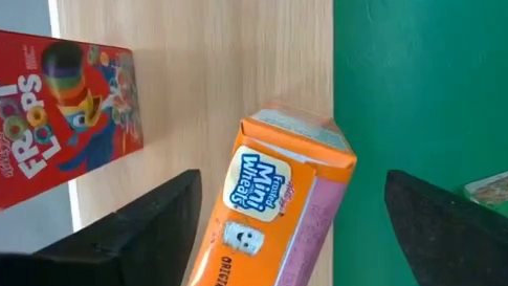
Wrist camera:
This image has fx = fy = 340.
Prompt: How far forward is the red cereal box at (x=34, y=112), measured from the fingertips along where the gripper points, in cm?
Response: 4.8 cm.

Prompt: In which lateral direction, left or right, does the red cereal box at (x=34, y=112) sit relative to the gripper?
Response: Left.

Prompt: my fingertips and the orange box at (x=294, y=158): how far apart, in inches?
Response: 0.3 in.

